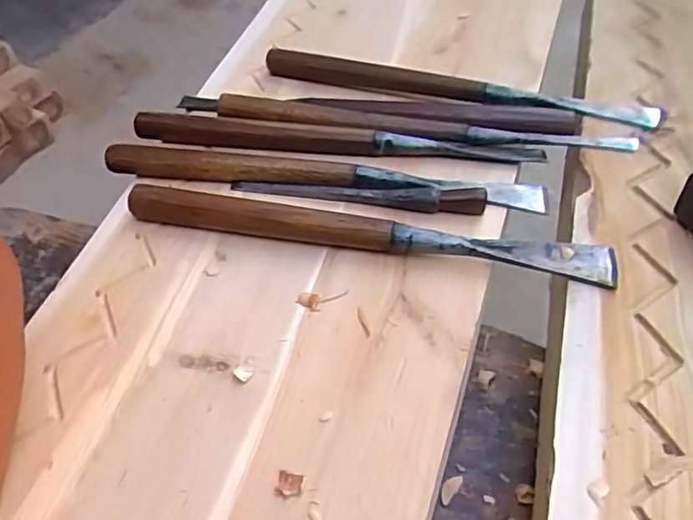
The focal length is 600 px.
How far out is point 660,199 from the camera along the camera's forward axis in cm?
31.8

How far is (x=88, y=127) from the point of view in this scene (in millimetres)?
1510

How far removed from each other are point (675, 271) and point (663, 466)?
0.338 ft

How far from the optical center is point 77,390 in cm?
26.4

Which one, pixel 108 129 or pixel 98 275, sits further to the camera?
pixel 108 129

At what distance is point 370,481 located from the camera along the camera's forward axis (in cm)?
22.9

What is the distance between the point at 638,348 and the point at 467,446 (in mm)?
97

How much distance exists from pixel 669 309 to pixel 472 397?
10.7 centimetres

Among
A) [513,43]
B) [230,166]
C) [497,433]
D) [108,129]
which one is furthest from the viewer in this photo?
[108,129]

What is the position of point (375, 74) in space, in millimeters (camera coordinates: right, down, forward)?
(20, -128, 414)

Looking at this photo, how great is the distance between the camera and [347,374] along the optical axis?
0.262 m

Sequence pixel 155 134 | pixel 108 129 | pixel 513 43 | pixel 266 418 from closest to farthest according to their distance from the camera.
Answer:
1. pixel 266 418
2. pixel 155 134
3. pixel 513 43
4. pixel 108 129

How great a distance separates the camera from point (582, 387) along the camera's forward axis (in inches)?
9.65

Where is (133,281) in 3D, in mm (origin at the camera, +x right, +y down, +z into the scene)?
(-109, 11, 306)

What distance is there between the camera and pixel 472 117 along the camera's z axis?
36.6 centimetres

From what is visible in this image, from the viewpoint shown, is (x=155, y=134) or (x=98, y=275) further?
(x=155, y=134)

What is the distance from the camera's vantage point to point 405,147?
361 mm

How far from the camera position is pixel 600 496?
0.700 ft

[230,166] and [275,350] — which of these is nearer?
[275,350]

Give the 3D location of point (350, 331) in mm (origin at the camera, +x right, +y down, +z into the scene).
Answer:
(2, 33, 278)

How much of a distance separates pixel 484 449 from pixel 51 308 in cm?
22.6

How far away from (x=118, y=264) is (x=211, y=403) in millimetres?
106

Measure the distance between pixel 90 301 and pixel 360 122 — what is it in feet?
0.604
